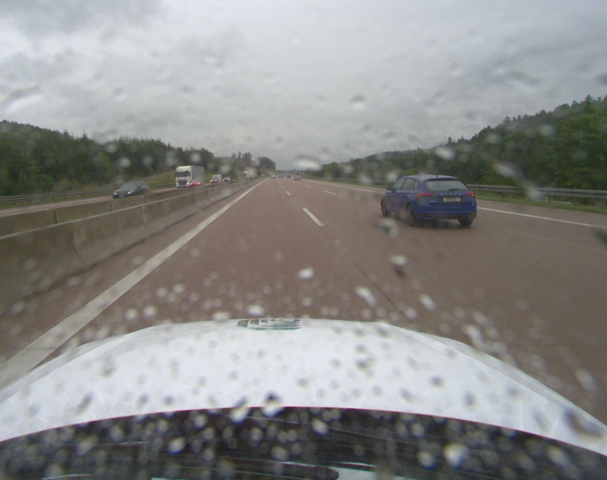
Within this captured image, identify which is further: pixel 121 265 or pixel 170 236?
pixel 170 236

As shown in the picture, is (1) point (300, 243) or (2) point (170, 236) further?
(2) point (170, 236)

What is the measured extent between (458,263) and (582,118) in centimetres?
5044

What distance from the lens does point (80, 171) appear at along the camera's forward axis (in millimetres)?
69371

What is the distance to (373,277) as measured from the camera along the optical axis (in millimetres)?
5817

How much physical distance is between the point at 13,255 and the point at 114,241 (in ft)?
9.68

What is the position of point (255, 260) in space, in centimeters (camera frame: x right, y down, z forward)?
(-88, 33, 692)

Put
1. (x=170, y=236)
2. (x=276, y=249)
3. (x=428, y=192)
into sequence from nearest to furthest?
(x=276, y=249) → (x=170, y=236) → (x=428, y=192)

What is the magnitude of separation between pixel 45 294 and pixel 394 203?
10513mm

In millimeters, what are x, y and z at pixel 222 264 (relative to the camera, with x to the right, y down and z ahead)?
(-1421, 397, 6638)

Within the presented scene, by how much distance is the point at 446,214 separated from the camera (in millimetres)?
9561

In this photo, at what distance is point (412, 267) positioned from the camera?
21.3 feet

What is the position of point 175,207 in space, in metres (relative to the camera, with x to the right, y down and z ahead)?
(-4.40, -1.09, 12.71)

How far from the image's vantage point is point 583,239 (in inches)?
367

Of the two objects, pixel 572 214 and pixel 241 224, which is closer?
pixel 241 224

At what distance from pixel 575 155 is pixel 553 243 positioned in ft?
158

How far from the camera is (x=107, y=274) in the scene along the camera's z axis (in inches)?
230

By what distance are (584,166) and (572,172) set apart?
5.45 feet

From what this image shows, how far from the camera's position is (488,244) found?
8.74 m

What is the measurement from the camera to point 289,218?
1343 cm

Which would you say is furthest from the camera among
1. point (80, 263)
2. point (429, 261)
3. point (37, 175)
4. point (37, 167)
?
point (37, 167)

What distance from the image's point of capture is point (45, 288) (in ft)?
16.4

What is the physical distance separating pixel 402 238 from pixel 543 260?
9.27 feet
